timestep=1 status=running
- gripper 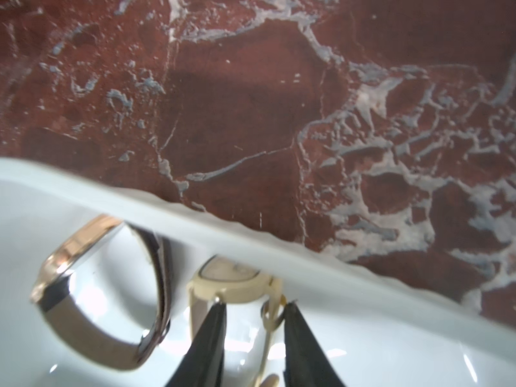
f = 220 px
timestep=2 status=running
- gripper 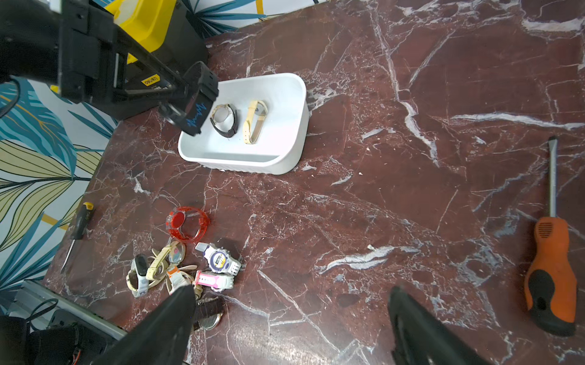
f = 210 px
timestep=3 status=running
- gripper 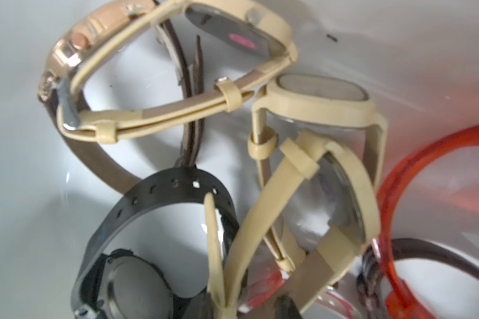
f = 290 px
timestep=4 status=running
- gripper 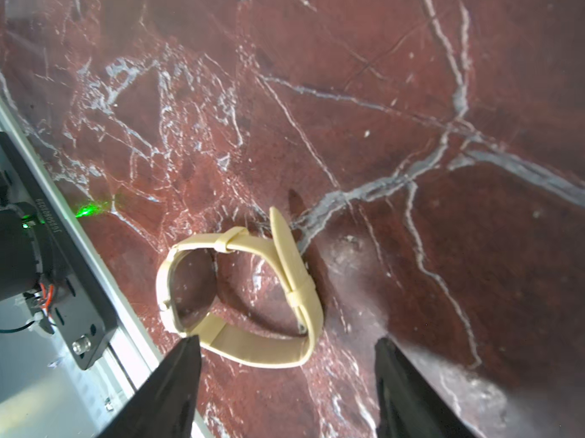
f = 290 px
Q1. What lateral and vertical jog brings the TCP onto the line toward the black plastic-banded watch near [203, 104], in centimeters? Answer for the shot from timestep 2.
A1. Left 9.5 centimetres, up 5.6 centimetres

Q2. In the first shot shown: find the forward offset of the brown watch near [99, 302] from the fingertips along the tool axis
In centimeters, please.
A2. 2.2 centimetres

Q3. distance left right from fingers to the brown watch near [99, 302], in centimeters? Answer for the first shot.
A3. Left 8.8 centimetres

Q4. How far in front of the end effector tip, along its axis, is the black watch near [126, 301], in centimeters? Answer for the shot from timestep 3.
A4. 1.3 centimetres

